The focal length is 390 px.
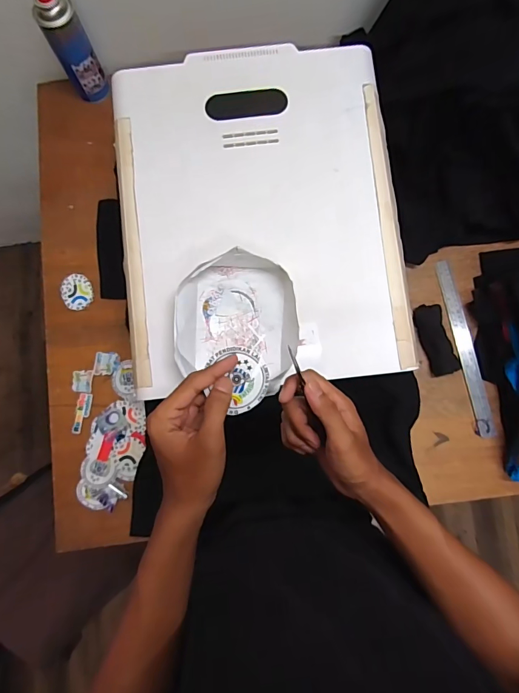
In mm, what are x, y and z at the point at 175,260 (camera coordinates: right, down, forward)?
(-122, -124, 569)

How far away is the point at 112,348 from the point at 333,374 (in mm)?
422

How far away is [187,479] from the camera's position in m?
0.34

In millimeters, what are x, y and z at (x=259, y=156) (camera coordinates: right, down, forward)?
(0, -283, 586)

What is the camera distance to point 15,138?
66.45 inches

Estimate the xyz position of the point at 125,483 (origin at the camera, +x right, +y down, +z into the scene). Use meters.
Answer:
(-0.233, 0.239, 0.686)

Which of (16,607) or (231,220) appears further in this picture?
(16,607)

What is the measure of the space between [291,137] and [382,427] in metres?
0.48

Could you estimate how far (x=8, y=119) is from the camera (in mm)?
1672

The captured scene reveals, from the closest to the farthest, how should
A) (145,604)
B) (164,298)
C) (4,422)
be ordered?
1. (145,604)
2. (164,298)
3. (4,422)

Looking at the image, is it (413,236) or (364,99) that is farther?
(413,236)

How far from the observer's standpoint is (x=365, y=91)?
1.953 feet

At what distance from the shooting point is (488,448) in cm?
69.9

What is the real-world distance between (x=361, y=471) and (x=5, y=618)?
0.98m

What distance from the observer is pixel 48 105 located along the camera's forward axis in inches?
31.51

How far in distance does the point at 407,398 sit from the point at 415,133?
43.7 cm

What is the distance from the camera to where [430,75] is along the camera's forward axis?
589 mm

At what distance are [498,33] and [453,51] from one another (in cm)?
6.4

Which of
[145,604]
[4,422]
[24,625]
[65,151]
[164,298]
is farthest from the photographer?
[4,422]

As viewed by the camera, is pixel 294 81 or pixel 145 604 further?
pixel 294 81

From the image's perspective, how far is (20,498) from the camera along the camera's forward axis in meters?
0.89

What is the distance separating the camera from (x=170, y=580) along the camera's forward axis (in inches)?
13.81

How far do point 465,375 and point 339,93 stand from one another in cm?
51.2
